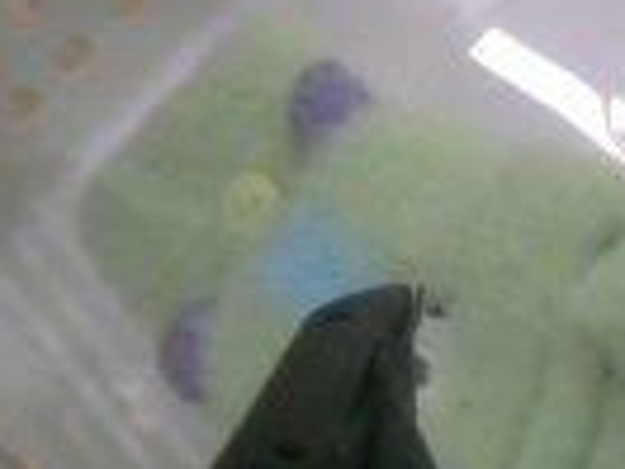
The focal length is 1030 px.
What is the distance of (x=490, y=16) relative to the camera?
0.219 metres

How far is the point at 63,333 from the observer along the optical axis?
0.772ft

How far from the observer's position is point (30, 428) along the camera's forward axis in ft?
0.740

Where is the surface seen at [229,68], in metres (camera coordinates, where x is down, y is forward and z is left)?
(-0.035, 0.234, 0.016)

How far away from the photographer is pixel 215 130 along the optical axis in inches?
9.02

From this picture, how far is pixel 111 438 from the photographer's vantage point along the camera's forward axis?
0.739 ft

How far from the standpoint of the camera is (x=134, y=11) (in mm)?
235

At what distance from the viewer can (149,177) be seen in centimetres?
23.5

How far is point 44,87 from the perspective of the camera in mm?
233

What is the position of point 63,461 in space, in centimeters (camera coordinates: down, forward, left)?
(4.6, 22.1, 4.9)

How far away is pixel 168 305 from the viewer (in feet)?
0.734

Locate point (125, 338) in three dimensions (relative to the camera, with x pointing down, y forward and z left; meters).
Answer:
(0.022, 0.229, 0.038)

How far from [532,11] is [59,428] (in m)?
0.132
